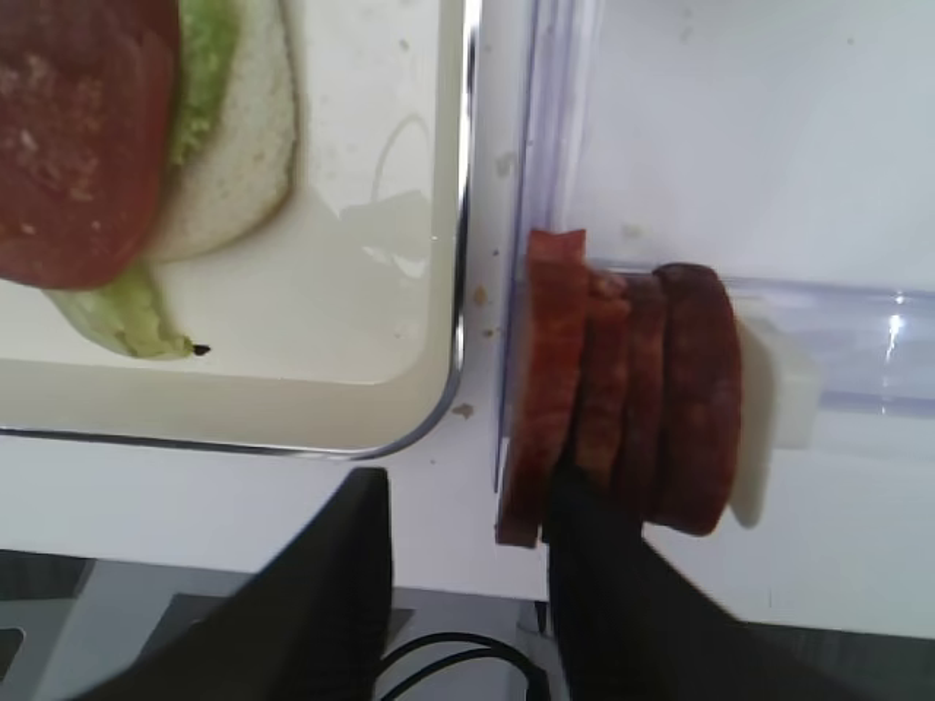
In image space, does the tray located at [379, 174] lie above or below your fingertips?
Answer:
Above.
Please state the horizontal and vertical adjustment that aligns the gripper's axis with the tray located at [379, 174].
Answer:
23mm left, 44mm up.
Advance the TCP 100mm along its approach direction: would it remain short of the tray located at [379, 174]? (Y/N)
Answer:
N.
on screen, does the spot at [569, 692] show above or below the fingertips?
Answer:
Below.
